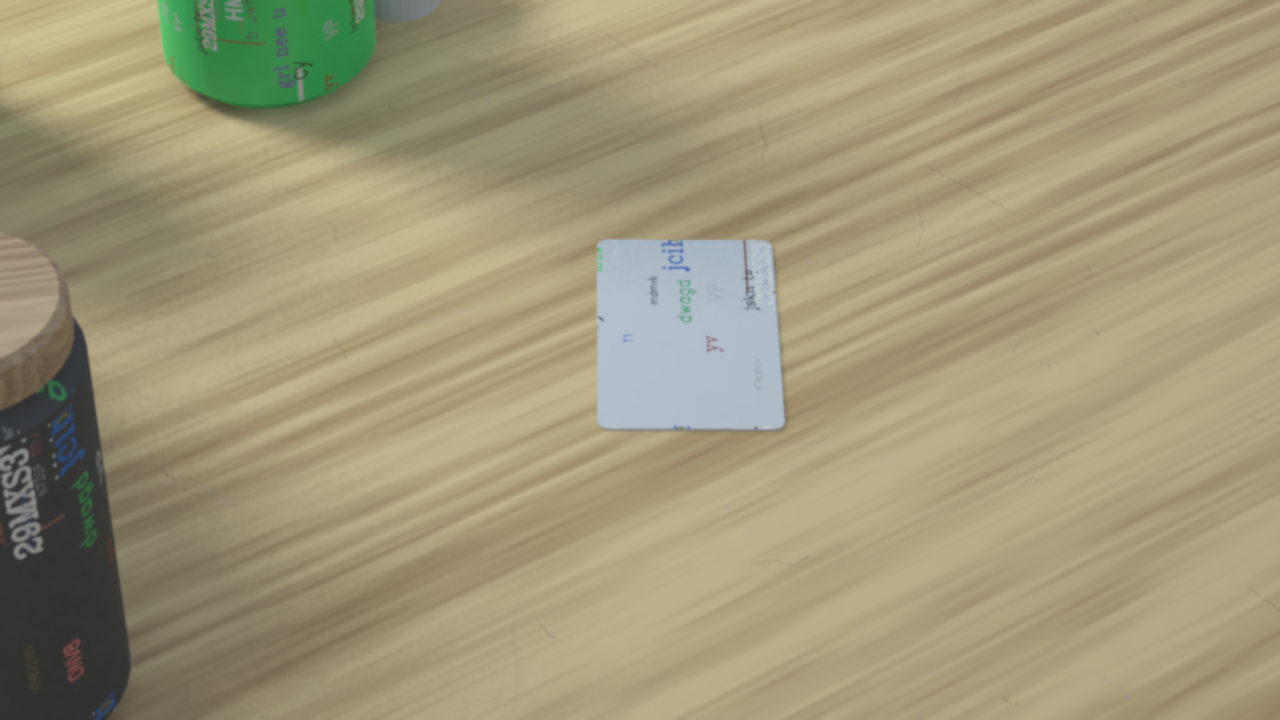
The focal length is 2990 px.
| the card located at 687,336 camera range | 891 mm |
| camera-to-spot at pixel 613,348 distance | 886 mm |
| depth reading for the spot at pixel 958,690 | 787 mm |
